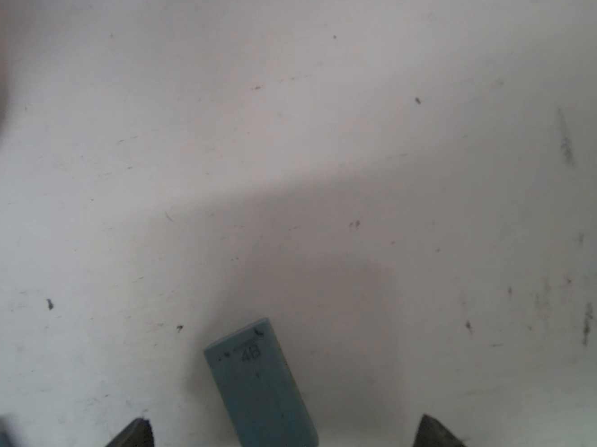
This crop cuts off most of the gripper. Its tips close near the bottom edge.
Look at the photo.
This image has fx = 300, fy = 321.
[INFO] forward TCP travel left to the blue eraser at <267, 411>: 0.9 centimetres.
